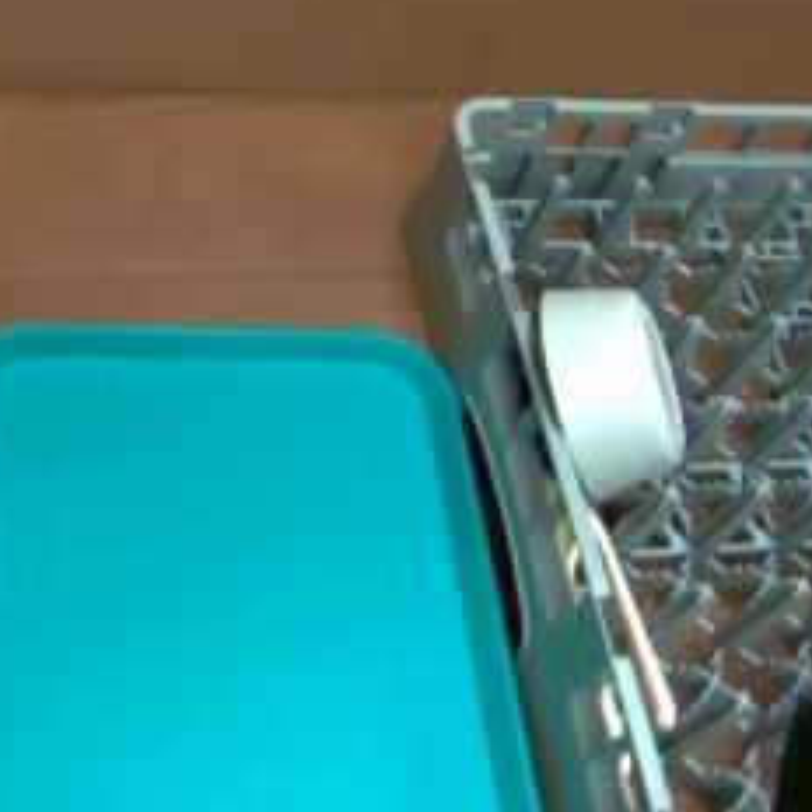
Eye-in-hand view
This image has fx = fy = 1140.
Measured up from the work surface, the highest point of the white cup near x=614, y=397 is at 5.2 inches.
